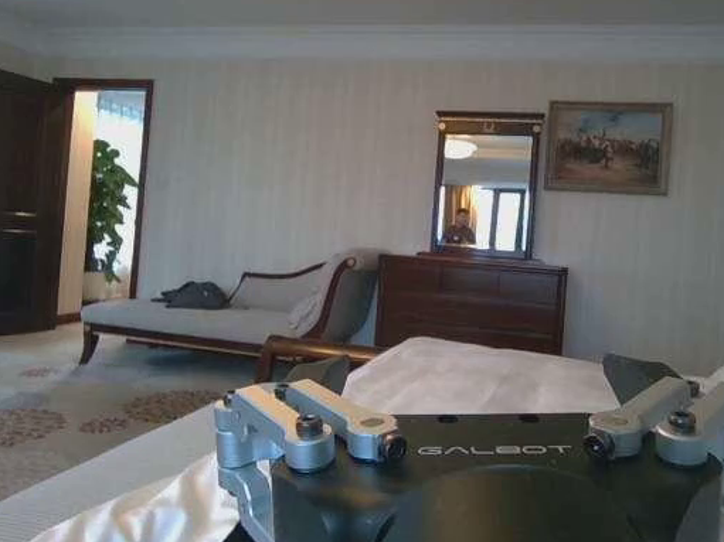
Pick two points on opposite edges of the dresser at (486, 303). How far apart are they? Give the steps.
Actual size ~ 110.3 cm
Edge pixels: (378, 299), (564, 307)
Apparent size = sqrt((564 - 378)**2 + (307 - 299)**2) = 186 px
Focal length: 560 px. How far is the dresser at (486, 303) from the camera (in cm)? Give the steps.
Depth = focal length * actual size / apparent size = 560 * 110.3 / 186 = 332.1 cm
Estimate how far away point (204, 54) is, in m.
4.122
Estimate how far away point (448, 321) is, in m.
3.310
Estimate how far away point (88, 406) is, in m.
2.715
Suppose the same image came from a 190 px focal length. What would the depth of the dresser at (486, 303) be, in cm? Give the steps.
Depth = focal length * actual size / apparent size = 190 * 110.3 / 186 = 112.7 cm
